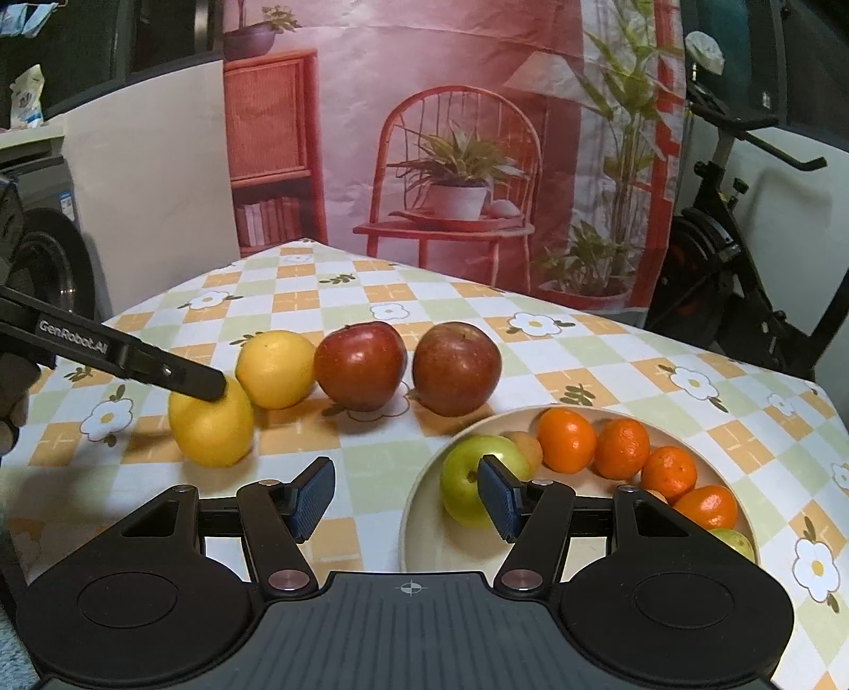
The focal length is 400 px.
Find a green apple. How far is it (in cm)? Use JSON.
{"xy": [458, 482], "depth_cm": 17.9}
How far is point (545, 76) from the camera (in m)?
0.717
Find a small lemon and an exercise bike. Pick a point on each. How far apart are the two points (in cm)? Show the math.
Small lemon: at (275, 374), depth ~ 25.4 cm
Exercise bike: at (696, 308), depth ~ 101.8 cm
Offset in the image plane ~ 104.2 cm
Depth offset = 101.8 - 25.4 = 76.4 cm
Total distance = sqrt(offset in the image plane**2 + depth offset**2) = sqrt(104.2**2 + 76.4**2) = 129.2 cm
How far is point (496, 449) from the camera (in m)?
0.182
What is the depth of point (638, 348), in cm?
36.6
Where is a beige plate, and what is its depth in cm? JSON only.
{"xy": [434, 544], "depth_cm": 18.0}
